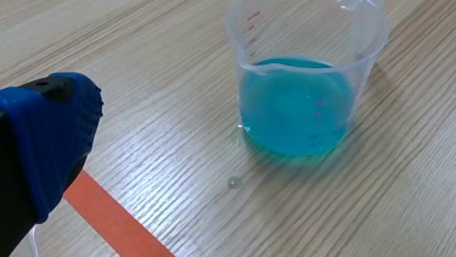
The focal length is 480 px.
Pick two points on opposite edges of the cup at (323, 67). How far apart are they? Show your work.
Physical span ≈ 7.5 cm
Edges: (237, 68), (372, 67)
Apparent span = √((372 − 237)² + (68 − 67)²) = 135 px
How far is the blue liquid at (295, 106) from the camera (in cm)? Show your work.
Physical span ≈ 6.7 cm
Edges: (241, 106), (352, 106)
Apparent span = 352 − 241 = 111 px
Depth = focal length × physical span / apparent span = 480 × 6.7 / 111 = 29.0 cm
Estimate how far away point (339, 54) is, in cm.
33.0
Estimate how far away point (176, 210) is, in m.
0.28
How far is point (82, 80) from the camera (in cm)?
10.2
